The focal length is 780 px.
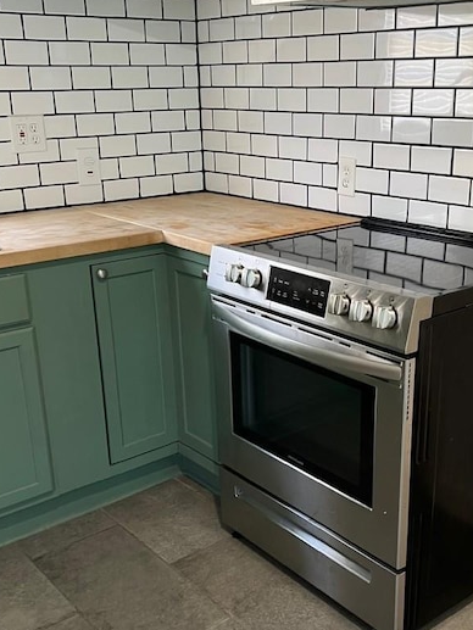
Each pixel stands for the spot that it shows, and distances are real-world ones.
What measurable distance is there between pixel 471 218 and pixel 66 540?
1.61 meters

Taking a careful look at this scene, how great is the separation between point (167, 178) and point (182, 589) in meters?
1.72

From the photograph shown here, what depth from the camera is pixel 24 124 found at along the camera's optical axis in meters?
2.88

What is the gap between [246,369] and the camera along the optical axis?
88.4 inches

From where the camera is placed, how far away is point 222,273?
2.20 m

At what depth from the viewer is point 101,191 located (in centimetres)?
312

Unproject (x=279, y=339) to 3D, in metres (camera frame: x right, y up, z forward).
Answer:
(0.11, -0.06, 2.03)

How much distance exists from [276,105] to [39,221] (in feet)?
3.11

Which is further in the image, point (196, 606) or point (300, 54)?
point (300, 54)

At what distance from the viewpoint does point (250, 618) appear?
2082mm

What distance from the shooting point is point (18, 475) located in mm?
2446

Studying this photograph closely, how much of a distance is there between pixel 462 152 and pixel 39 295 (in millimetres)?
1314

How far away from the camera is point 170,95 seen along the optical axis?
3.23 m

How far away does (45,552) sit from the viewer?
8.04 feet

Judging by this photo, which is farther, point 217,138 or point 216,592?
point 217,138

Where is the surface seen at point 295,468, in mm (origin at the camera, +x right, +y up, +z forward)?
(161, -419, 2110)

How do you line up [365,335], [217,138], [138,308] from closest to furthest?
[365,335], [138,308], [217,138]

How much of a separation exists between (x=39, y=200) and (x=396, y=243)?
1.39m

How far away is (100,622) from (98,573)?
0.23 m

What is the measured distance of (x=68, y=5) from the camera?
291 cm

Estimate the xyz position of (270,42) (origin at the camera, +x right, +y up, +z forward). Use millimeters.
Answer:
(124, 984, 2890)

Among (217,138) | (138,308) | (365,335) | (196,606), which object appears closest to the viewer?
(365,335)

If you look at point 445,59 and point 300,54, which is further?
point 300,54
